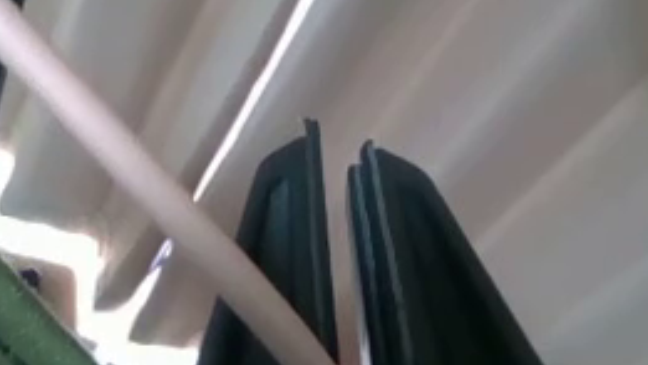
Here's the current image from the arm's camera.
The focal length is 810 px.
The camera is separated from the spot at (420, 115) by 72.9 centimeters.
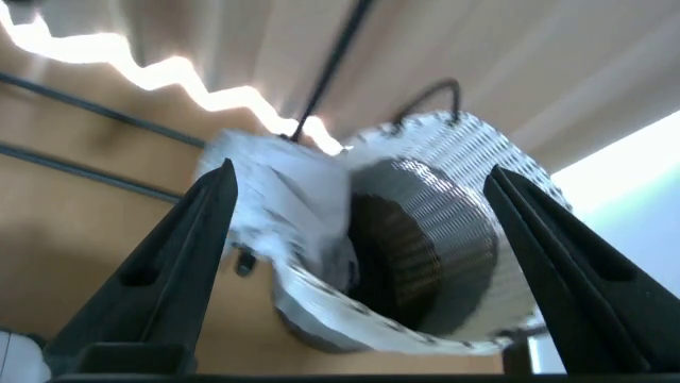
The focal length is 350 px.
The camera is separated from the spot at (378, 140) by 50.8 centimeters.
